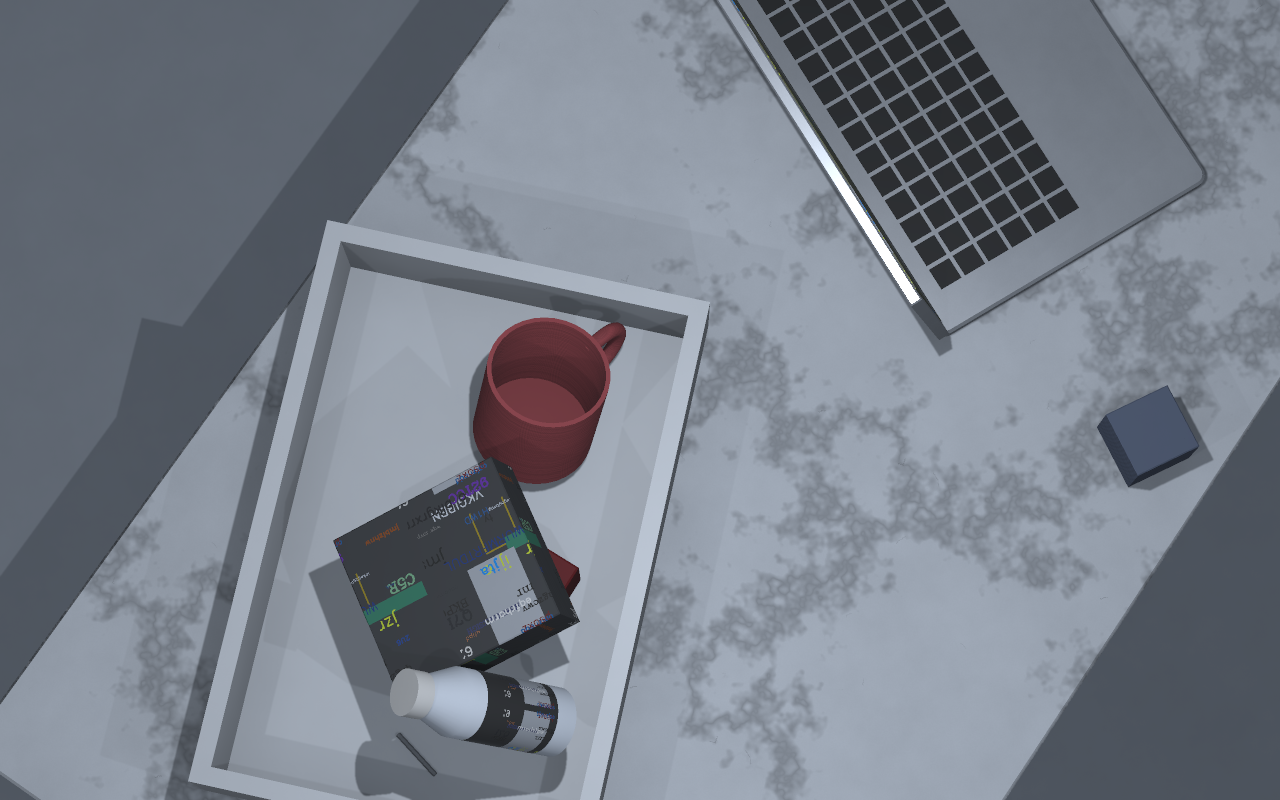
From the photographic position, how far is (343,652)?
2125 mm

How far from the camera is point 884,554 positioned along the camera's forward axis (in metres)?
2.139

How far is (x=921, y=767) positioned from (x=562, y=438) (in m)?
0.326

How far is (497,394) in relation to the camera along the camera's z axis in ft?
6.742

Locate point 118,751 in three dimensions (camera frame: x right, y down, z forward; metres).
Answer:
(-0.347, 0.234, 2.116)

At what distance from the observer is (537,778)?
2108 millimetres

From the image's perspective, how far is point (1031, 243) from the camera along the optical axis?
216.9 centimetres

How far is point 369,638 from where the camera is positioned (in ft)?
6.977

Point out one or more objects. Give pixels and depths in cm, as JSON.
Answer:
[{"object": "box", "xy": [457, 575], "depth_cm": 202.4}, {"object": "block", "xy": [1147, 436], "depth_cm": 210.8}]

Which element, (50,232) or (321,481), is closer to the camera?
(321,481)

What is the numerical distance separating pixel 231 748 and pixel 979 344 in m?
0.573

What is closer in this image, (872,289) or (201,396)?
(872,289)

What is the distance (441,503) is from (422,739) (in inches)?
7.00

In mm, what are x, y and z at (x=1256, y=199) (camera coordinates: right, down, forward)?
(424, -138, 2187)

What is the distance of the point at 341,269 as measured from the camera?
213.7cm

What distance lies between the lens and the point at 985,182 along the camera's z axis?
2177mm

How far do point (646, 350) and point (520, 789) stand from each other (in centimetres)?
30.9

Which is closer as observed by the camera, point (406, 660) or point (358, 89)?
point (406, 660)
